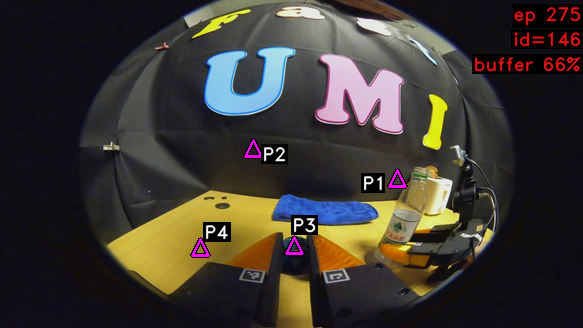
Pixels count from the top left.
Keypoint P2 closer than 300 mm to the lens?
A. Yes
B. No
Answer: B
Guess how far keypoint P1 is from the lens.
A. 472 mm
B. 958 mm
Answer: A
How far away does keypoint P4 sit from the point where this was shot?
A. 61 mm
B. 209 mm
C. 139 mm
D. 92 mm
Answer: B
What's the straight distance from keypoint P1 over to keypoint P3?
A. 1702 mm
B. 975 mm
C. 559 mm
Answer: C
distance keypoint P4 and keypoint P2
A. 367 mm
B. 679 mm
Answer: A
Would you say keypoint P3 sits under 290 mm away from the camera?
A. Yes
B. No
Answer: A
